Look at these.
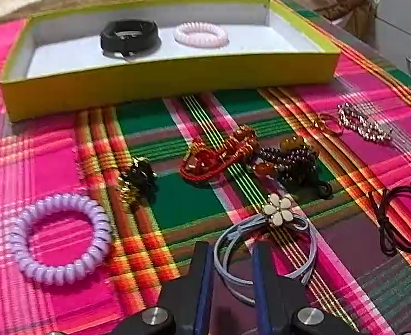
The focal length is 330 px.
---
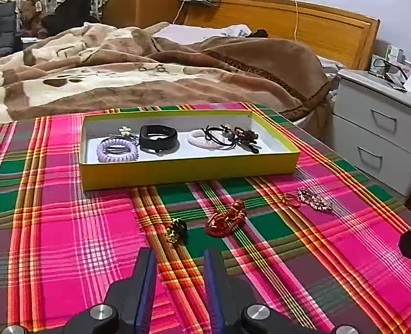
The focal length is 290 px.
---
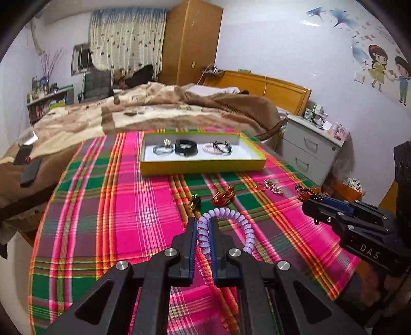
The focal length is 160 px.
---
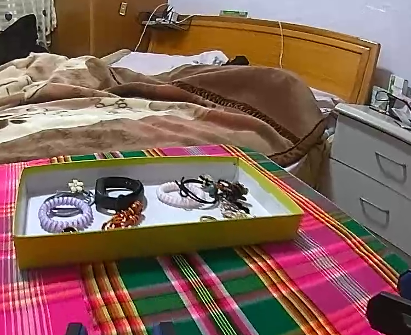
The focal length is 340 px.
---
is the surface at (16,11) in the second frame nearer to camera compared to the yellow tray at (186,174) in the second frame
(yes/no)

No.

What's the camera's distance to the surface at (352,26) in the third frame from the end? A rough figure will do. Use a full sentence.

Measured from the camera, the surface at (352,26) in the third frame from the end is 1174 mm away.

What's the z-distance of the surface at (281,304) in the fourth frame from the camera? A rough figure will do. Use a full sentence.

The z-distance from the camera to the surface at (281,304) in the fourth frame is 255 mm.

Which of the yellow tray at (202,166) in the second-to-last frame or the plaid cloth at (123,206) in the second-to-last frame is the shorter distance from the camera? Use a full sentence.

Of the plaid cloth at (123,206) in the second-to-last frame and the yellow tray at (202,166) in the second-to-last frame, the one nearer the lens is the plaid cloth.

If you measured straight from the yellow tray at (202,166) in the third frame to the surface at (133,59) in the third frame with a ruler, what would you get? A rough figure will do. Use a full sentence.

The distance from the yellow tray at (202,166) in the third frame to the surface at (133,59) in the third frame is 2691 mm.

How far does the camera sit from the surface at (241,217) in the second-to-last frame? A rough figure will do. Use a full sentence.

The surface at (241,217) in the second-to-last frame appears at a camera distance of 140 mm.

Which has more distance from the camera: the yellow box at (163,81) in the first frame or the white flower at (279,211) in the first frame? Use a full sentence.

Out of the white flower at (279,211) in the first frame and the yellow box at (163,81) in the first frame, the one further from the camera is the yellow box.

